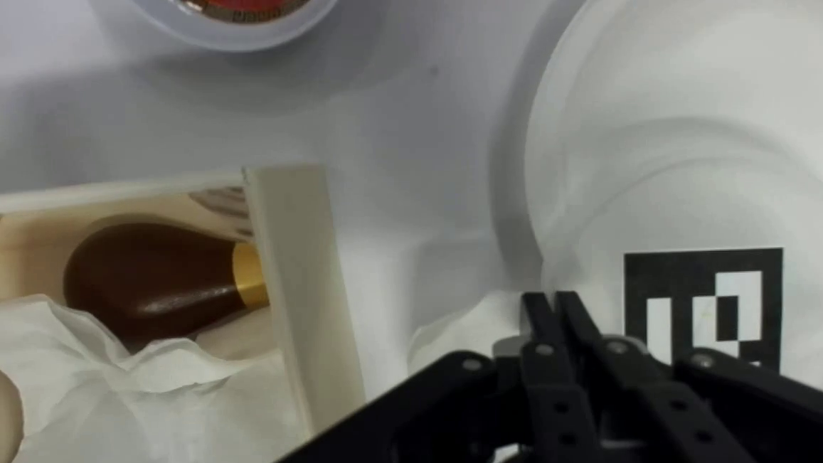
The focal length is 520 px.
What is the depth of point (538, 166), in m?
0.18
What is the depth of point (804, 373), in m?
0.19
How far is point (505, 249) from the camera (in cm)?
19.6
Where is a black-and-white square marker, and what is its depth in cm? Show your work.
Position in the image: (703, 294)
Edge pixels: (624, 309), (781, 309)
Size in the image = 781 - 624 = 157 px
True size ≈ 5.6 cm
Distance = focal length × true size / size in the image = 520 × 5.6 / 157 = 18.5 cm
